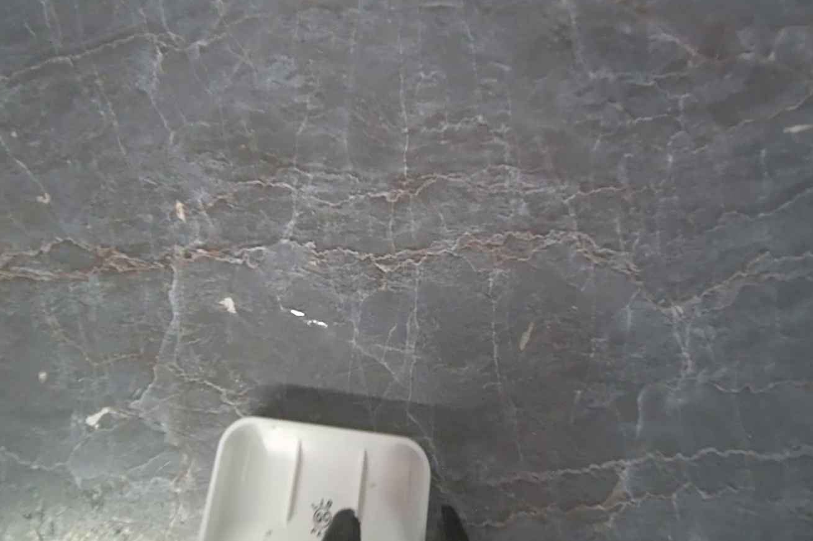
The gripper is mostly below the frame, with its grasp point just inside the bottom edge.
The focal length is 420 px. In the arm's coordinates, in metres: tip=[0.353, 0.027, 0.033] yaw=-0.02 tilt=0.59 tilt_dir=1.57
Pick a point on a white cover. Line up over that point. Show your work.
White cover: pixel (315, 492)
Going straight down, the gripper lands at: (394, 507)
Offset right in the image: about -0.021 m
Offset up in the image: about 0.004 m
Image right, in the arm's axes = (cos(yaw), sin(yaw)) = (cos(-0.02), sin(-0.02)) = (1.000, -0.020)
Image up, in the arm's axes = (-sin(yaw), cos(yaw)) = (0.020, 1.000)
Move = offset right * image right + offset up * image up = -0.021 * (1.000, -0.020) + 0.004 * (0.020, 1.000) = (-0.021, 0.004) m
New position = tip + move = (0.353, 0.027) + (-0.021, 0.004) = (0.332, 0.031) m
Length of the move = sqrt((-0.021)^2 + 0.004^2) = 0.021 m
Lined up to begin with (within 0.02 m)? 0.021 >= 0.02, so no
